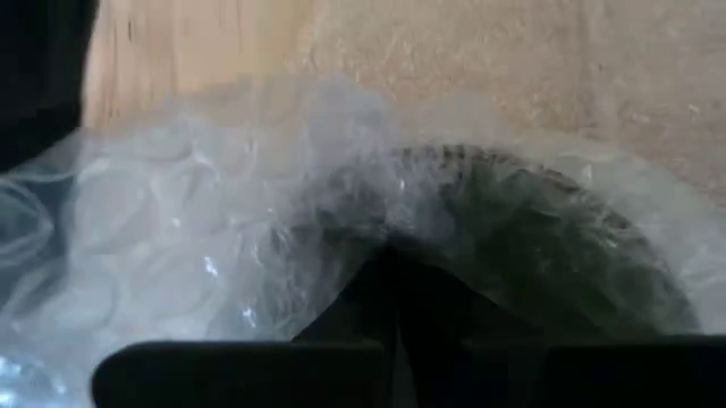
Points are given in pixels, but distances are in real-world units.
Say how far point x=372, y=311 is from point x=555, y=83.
13.2 centimeters.
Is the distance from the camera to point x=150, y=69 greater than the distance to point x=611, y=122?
Yep.
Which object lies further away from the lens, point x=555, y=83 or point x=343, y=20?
Point x=343, y=20.
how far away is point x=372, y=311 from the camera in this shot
6.7 centimeters.
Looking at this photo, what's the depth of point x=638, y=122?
14.0 centimeters.
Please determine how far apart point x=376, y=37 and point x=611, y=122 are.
10.5 centimeters.
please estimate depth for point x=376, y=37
16.9 centimeters.
